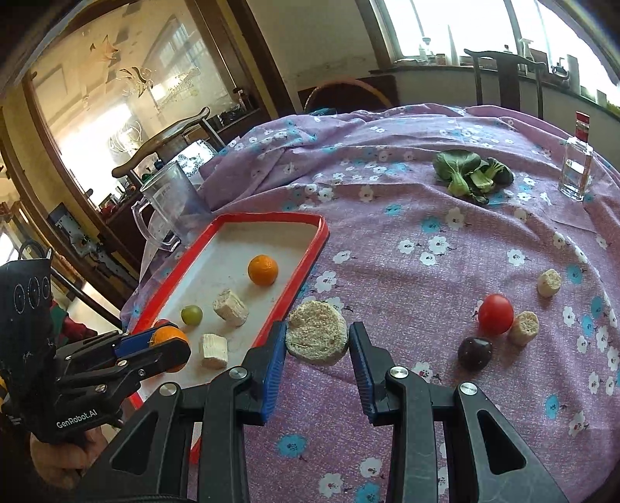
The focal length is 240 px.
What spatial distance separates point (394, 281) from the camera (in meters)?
0.22

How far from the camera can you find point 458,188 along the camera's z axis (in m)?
0.26

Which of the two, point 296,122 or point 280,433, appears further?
point 296,122

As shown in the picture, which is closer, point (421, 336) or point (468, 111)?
point (421, 336)

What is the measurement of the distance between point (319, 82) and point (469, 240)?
1819 millimetres

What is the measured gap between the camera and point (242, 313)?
0.24m

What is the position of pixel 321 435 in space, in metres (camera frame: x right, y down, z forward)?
(0.004, 0.131, 0.151)

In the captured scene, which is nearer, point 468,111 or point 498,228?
point 498,228

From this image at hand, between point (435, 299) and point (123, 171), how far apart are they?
2.855 ft

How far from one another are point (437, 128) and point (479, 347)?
0.50m

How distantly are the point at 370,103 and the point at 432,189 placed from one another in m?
1.47

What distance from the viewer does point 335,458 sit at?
0.441ft

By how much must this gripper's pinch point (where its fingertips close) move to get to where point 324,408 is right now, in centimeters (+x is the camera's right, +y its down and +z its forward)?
(0.6, 7.6, 3.7)

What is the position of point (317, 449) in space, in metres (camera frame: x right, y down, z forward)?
(0.001, 0.140, 0.143)

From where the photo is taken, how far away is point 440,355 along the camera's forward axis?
0.530 ft

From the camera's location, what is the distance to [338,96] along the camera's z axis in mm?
1393

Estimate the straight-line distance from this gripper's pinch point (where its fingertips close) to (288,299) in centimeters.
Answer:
10.4

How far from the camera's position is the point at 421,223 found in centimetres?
25.7

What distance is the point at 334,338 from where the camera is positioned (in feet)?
0.36

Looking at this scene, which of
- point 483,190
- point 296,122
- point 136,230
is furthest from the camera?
point 136,230

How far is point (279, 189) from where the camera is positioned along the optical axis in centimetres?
37.1

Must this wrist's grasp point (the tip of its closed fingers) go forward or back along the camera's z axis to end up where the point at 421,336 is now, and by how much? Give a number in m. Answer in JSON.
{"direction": "forward", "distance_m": 0.049}

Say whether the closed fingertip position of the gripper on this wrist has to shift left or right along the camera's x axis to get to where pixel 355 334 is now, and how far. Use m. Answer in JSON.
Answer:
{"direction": "right", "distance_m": 0.018}

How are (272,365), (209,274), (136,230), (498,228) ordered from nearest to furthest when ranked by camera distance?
(272,365), (498,228), (209,274), (136,230)

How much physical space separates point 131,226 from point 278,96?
1348 mm

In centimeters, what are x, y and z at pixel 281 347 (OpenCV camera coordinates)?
(-1.5, 3.6, 10.2)

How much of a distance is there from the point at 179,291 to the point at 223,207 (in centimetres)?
17.5
